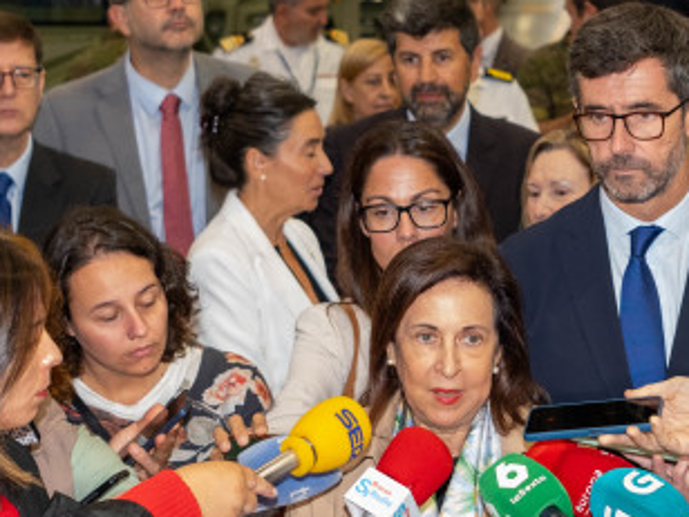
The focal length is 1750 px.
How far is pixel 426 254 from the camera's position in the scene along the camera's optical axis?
11.6 ft

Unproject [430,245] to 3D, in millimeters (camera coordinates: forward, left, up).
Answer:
(3571, -176, 27)

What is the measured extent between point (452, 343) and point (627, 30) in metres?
0.82

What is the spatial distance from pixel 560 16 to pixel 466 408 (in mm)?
21125

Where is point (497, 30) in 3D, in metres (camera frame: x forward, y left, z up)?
(9.57, -0.84, 1.26)

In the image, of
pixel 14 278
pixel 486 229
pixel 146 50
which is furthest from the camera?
pixel 146 50

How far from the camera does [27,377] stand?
8.82 feet

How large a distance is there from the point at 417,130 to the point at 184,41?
1.91 m

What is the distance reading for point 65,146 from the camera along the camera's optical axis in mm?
6039

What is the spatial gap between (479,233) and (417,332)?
1.00m

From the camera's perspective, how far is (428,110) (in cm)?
564

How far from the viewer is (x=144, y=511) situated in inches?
97.4

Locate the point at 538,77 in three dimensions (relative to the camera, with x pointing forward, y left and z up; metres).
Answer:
(8.04, -0.89, 0.84)

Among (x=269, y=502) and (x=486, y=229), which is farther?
(x=486, y=229)

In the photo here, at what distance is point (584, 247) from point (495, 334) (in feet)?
1.38

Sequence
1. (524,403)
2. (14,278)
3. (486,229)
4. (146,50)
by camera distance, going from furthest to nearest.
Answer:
1. (146,50)
2. (486,229)
3. (524,403)
4. (14,278)

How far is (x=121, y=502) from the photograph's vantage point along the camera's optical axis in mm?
2494

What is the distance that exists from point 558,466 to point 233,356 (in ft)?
4.12

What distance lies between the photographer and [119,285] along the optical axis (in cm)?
398

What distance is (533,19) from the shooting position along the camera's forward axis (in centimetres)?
2426

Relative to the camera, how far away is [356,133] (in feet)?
18.8

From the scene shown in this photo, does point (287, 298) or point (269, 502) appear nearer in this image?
point (269, 502)

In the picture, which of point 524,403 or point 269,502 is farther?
point 524,403
